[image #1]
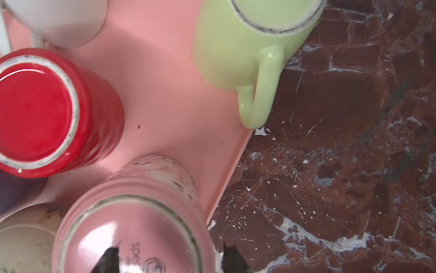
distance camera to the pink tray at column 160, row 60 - 0.226 m
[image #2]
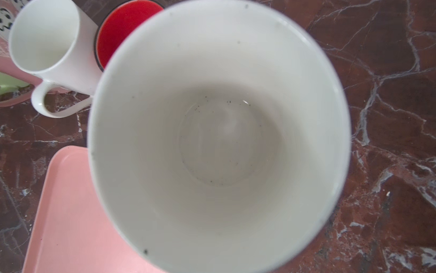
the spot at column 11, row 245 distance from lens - 0.264 m
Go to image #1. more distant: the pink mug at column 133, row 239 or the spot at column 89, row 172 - the spot at column 89, row 172
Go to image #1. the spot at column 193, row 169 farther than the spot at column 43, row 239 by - 0.091 m
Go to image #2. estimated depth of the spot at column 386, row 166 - 0.212 m
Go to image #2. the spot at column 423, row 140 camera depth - 0.211 m
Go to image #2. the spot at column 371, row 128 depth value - 0.220 m
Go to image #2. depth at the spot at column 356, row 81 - 0.230 m
